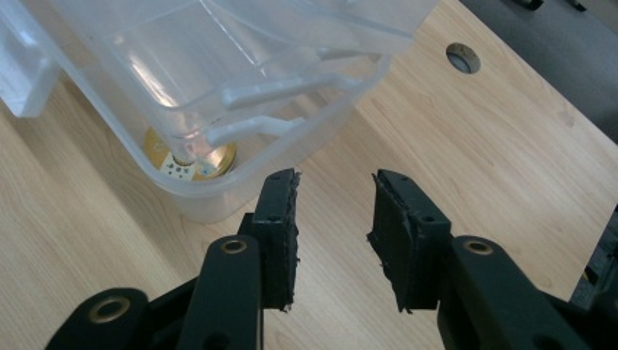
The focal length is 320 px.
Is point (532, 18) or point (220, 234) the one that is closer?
point (220, 234)

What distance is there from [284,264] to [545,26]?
199.3 centimetres

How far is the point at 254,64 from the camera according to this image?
31.6cm

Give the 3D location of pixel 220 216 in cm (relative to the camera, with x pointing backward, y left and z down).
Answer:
(-25.1, 6.9, 3.3)

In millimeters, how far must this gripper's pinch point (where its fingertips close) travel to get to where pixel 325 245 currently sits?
167

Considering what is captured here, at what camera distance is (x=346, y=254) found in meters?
0.27

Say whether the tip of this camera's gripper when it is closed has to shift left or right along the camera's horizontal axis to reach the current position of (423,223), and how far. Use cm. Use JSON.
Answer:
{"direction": "right", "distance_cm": 1.8}

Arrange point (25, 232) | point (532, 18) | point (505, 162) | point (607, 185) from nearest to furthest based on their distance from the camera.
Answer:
point (25, 232)
point (505, 162)
point (607, 185)
point (532, 18)

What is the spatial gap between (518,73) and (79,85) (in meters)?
0.48

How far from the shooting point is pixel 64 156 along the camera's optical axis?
24.8cm

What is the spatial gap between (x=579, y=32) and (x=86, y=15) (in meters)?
2.09

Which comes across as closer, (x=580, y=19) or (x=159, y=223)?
(x=159, y=223)

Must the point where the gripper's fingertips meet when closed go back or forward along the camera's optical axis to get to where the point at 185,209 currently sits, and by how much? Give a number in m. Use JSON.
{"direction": "forward", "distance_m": 0.129}

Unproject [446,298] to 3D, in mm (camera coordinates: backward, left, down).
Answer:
(-72, -32, 28)

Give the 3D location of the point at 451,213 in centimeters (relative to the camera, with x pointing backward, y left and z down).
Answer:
(-31.1, -14.0, 3.8)

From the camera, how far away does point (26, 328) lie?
0.667ft

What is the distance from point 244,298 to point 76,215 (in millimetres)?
242

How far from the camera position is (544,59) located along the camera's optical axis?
1.43 meters

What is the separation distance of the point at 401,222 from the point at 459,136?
1.025 ft

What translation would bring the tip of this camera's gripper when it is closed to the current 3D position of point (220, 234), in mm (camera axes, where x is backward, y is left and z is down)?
(-141, 79, 41)

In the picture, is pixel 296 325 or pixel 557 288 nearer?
pixel 296 325

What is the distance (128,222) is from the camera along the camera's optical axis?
0.24 metres

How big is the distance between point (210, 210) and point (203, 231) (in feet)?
0.08

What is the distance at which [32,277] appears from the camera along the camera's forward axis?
214 mm

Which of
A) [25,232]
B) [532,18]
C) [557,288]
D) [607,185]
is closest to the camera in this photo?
[25,232]

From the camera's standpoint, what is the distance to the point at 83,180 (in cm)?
24.6

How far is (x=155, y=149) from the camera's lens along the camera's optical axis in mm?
243
